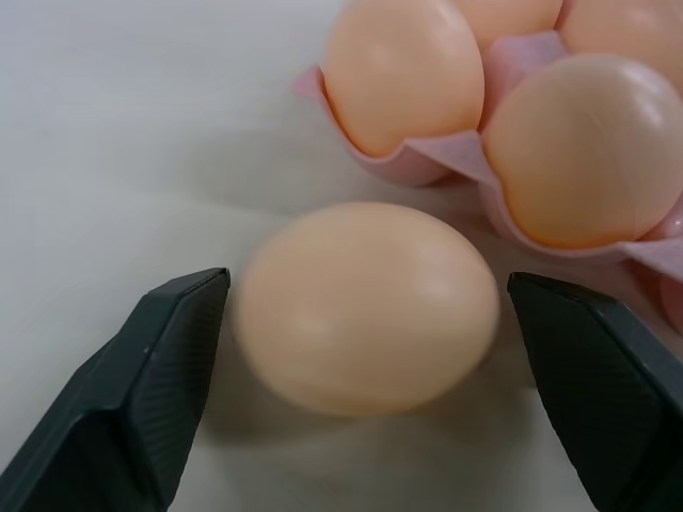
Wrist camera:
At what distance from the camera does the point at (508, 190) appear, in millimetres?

~86 millimetres

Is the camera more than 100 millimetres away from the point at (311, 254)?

no

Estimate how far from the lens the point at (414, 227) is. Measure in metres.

~0.079 metres

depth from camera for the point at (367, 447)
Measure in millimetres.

~85 millimetres

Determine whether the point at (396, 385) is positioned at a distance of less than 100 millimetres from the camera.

yes

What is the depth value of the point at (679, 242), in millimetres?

~75 millimetres

